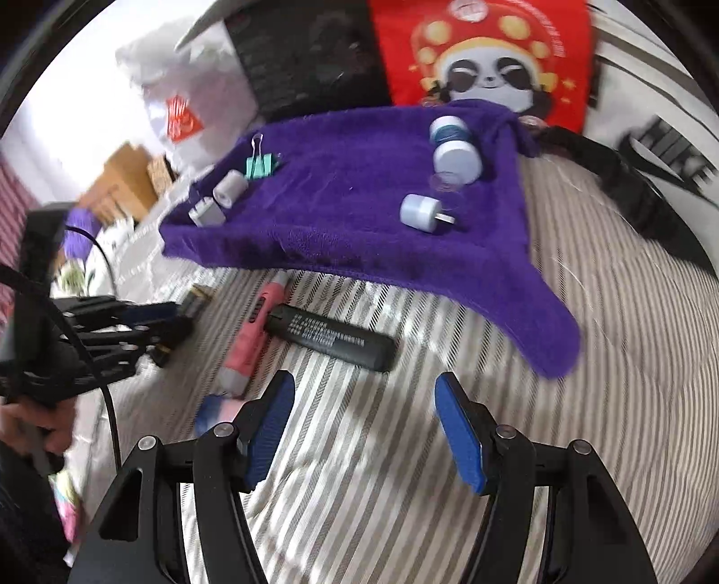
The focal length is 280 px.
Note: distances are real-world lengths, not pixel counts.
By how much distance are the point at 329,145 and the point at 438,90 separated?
0.468 feet

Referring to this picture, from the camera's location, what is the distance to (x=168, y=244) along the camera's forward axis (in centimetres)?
24.6

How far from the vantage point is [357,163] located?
0.248 m

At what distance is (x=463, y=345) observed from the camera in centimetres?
13.9

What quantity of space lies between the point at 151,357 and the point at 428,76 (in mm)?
380

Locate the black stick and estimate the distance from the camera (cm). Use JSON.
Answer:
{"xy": [330, 337], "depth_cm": 15.0}

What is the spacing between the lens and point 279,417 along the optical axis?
91 millimetres

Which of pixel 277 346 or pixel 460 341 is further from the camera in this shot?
pixel 277 346

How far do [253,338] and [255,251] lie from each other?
6.6 cm

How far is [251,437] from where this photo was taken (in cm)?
7.0

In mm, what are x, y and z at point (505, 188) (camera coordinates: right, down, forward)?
(93, -78, 155)

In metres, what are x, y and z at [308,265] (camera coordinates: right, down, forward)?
(-0.039, -0.027, 0.183)

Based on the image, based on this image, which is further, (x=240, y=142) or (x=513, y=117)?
(x=240, y=142)

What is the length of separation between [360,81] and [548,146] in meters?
0.232

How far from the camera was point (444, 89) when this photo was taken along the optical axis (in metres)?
0.220

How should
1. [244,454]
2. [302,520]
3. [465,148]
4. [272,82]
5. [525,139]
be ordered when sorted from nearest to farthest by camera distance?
[244,454] < [302,520] < [465,148] < [525,139] < [272,82]

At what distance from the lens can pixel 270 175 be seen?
280mm

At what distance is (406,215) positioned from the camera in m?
0.173
